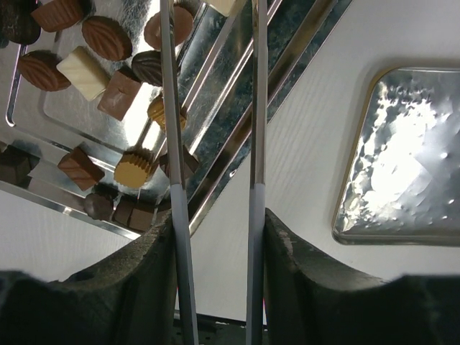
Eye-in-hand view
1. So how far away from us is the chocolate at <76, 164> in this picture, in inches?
10.6in
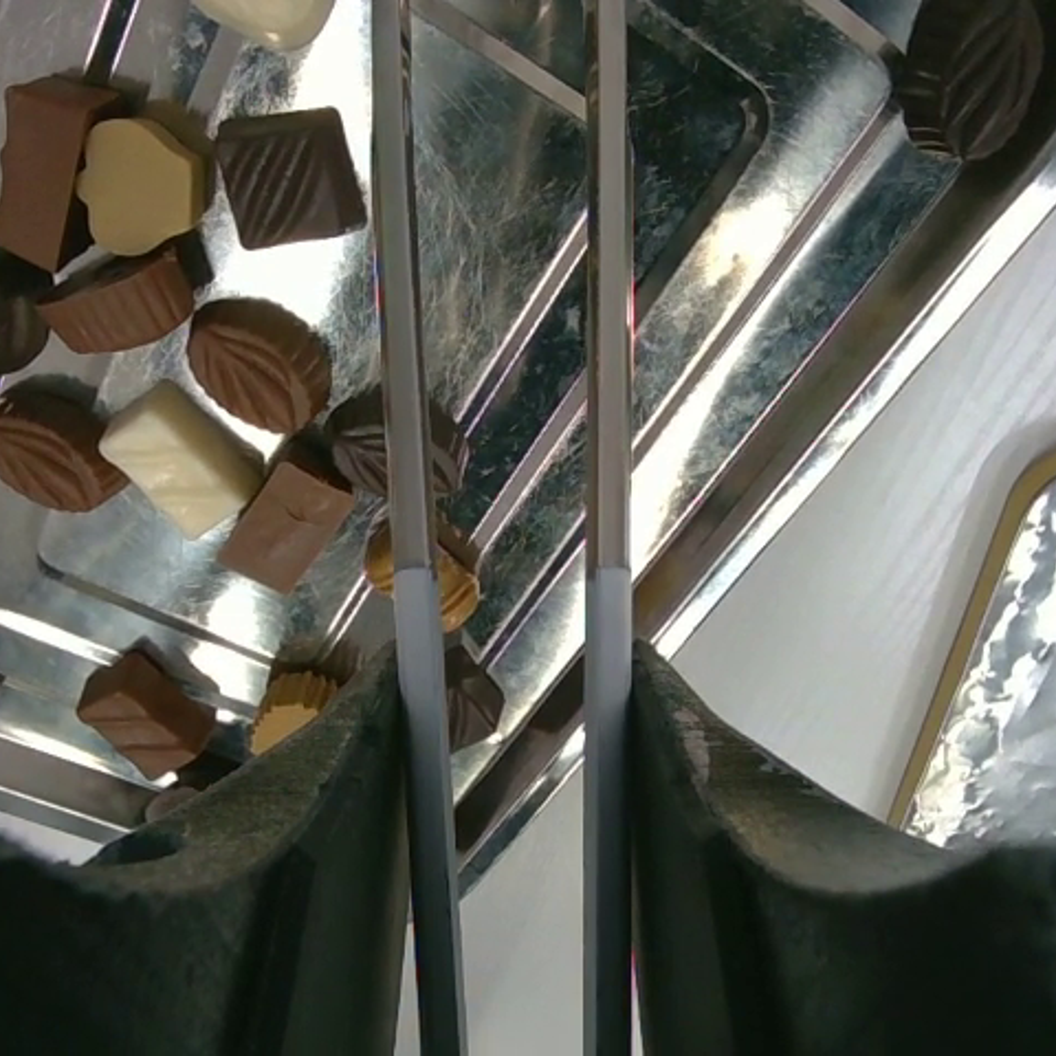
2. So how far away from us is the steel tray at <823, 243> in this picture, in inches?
8.8in
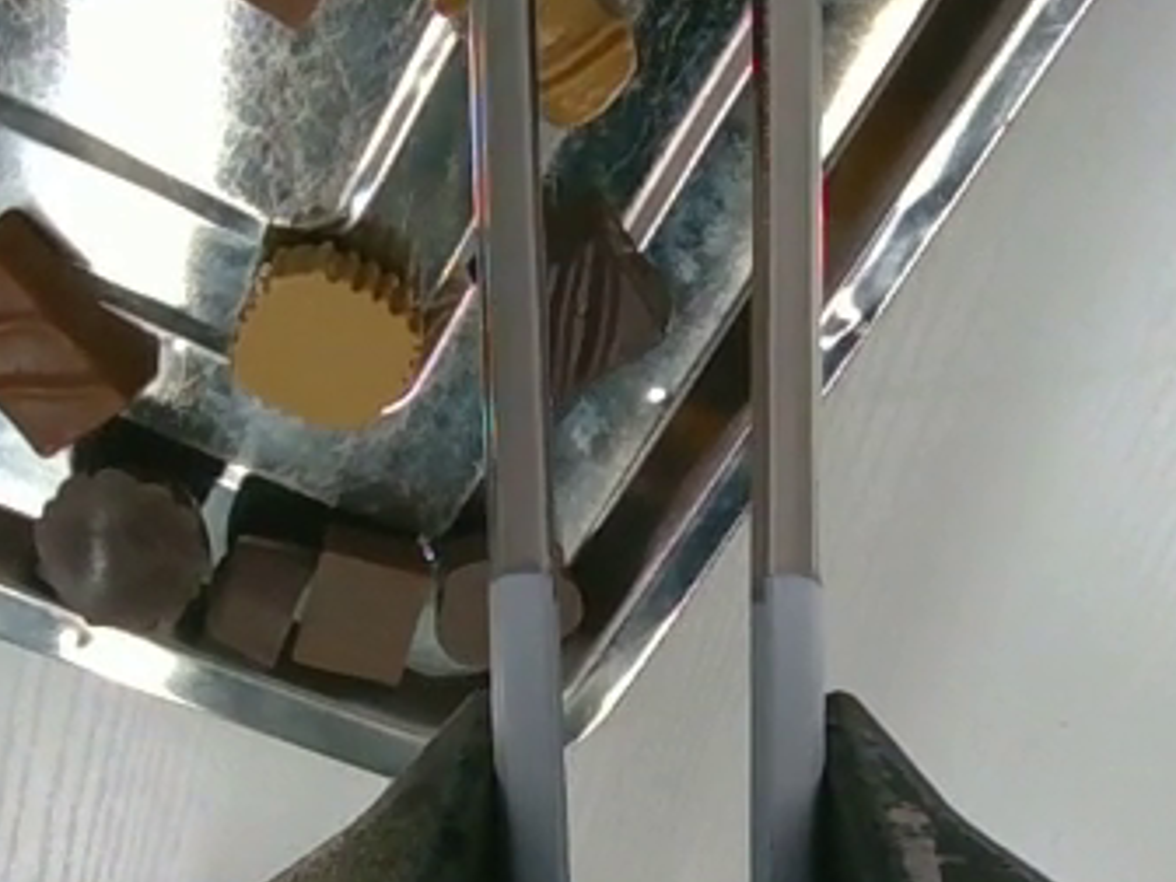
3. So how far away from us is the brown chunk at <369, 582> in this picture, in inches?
10.5in
